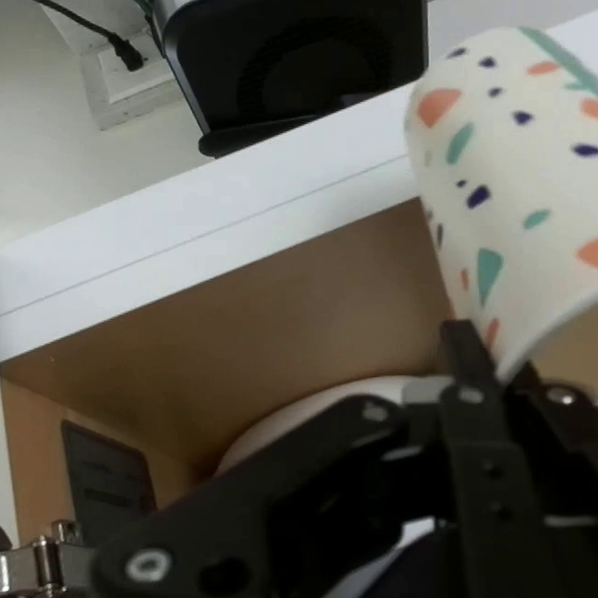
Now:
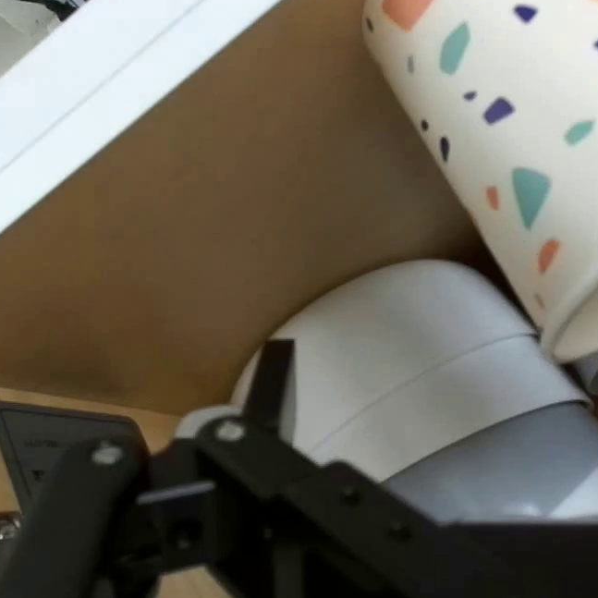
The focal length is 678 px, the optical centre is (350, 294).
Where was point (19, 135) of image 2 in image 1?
[184, 228]
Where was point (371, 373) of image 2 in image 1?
hidden
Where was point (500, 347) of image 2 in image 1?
hidden
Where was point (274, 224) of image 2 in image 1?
[331, 332]
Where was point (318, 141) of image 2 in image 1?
[392, 284]
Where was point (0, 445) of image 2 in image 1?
[66, 461]
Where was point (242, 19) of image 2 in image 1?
[386, 201]
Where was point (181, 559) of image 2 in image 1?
on the gripper
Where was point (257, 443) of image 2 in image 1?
on the gripper
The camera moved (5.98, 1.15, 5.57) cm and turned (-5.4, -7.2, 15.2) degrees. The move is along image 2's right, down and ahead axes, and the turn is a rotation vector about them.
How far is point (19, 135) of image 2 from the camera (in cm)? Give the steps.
In image 1: (184, 228)
Lens distortion: small
Without the rotation = (184, 228) rotated by (5.4, 7.2, -15.2) degrees = (250, 200)
Parallax in x = 250 - 19 = 231 px
Pixels from centre = 250 - 350 = -100 px
Depth = (focal length · move right - pixels from centre · move ahead) / parallax = (678 · 5.98 - (-100) · 5.57) / 231 = (4054.44 - (-557)) / 231 = 4611.44 / 231 = 20.0 cm
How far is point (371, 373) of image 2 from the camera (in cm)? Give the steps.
In image 1: hidden, so can't triangulate
Estimated depth ≈ 29.5 cm
